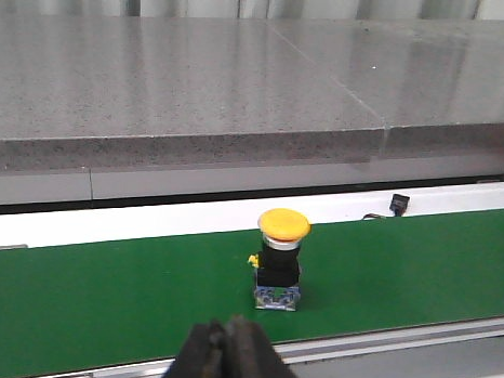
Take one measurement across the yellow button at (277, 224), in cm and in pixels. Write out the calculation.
True size ≈ 3.7 cm
Opposite edges: (259, 224), (309, 224)
Size in the image = 309 - 259 = 50 px
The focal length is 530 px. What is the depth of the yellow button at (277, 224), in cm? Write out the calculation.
Depth = focal length · true size / size in the image = 530 · 3.7 / 50 = 39.2 cm
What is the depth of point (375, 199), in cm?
70.7
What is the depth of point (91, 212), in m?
0.645
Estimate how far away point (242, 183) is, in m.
0.690
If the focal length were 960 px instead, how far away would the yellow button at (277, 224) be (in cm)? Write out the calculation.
Depth = focal length · true size / size in the image = 960 · 3.7 / 50 = 71.0 cm
